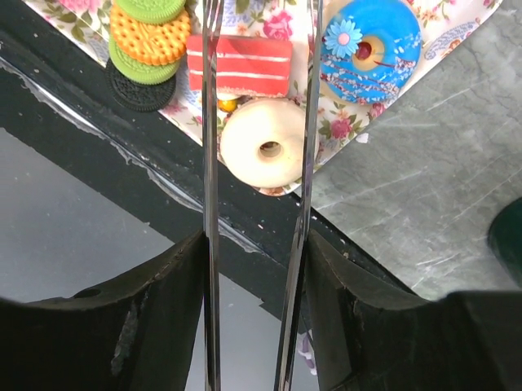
Query: Please report the left/right offset of the floral tray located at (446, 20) from the gripper. Measure in cm. A rough figure will do.
Result: 12 cm right
Query: Tell me whether the jaws would still fall short of the floral tray once pushed 20 cm along their axis.
Result: no
Query: For the fingertips, which is closer: the red cake slice or the white doughnut located at (267, 120)?
Result: the white doughnut
